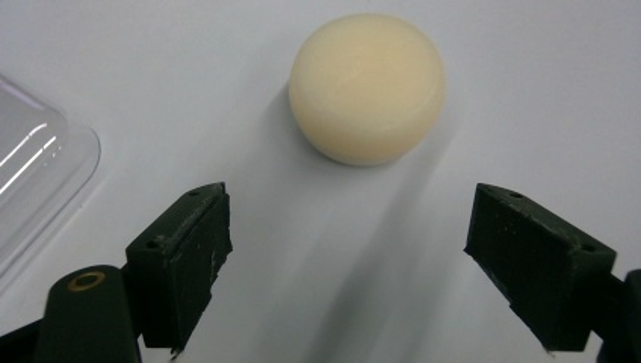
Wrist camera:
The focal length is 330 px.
- From the camera, how far is the point at (x=56, y=256)? A rough figure will do. Write numbers in words.
- fifteen centimetres
- From the camera, how far is the point at (x=219, y=150)? A rough figure will do. Write numbers in words.
- seventeen centimetres
- From the camera, how far is the point at (x=357, y=312)? A rough figure will do. Write numbers in words.
- fourteen centimetres
- From the camera, how far is the point at (x=161, y=318)? A rough figure will do. Write numbers in words.
- seven centimetres
- From the camera, how far is the point at (x=331, y=189)? A rough figure will do. Write numbers in words.
- sixteen centimetres
- From the camera, how far is the point at (x=584, y=324)? A rough figure will do. Write numbers in words.
- seven centimetres
- The point at (x=322, y=118) is how far from the camera? A rough figure will do. Write numbers in words.
- thirteen centimetres
- how far away is the point at (x=219, y=150) from the point at (x=584, y=324)
A rough figure will do. Write numbers in words.
- fifteen centimetres
